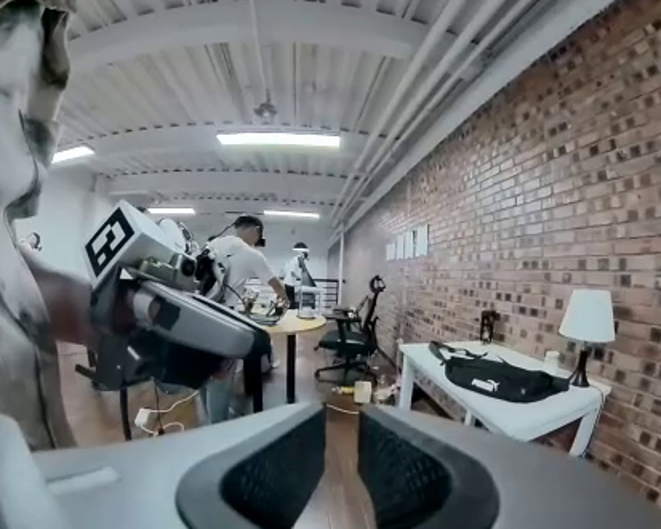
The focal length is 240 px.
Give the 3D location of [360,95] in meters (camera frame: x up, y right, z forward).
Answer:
(1.841, 0.311, 2.360)

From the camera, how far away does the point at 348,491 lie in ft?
3.043

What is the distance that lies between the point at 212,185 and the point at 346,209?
2764 mm

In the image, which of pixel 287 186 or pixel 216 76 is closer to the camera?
pixel 216 76

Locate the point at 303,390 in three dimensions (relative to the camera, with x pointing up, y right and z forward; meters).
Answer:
(-1.191, -0.269, 2.114)

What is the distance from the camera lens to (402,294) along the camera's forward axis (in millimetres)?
2712

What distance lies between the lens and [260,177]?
182.08 inches

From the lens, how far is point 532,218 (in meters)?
1.029

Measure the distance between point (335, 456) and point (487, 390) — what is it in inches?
42.58

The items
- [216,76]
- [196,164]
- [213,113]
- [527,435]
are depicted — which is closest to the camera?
[527,435]

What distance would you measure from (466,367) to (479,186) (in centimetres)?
127.1

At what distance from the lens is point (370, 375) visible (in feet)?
7.779

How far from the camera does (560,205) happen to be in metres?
0.850

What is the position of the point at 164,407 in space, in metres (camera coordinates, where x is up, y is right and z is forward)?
(-1.137, -1.380, 1.566)

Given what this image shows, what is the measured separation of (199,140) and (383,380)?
406.6 cm

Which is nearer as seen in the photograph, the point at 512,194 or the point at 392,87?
the point at 512,194

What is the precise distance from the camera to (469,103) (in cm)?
153.7

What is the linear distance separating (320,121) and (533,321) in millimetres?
3077

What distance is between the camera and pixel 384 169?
139.17 inches

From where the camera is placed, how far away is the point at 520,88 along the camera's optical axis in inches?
40.50

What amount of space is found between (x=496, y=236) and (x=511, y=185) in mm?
318

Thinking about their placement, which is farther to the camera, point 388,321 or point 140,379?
point 388,321

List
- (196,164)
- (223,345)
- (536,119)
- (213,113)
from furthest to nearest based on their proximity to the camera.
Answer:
1. (196,164)
2. (213,113)
3. (536,119)
4. (223,345)
